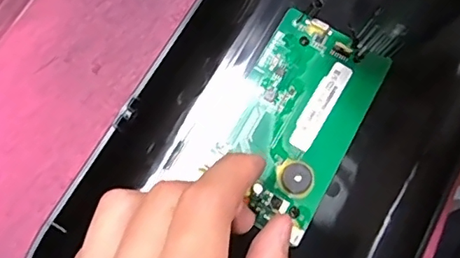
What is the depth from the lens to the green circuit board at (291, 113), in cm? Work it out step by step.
Edges: (354, 38), (257, 226)
Real size across the line of sight ≈ 10.5 cm
Size in the image = √((354 − 257)² + (226 − 38)²) = 212 px
Focal length ≈ 510 px
Depth = focal length × real size / size in the image = 510 × 10.5 / 212 = 25.3 cm
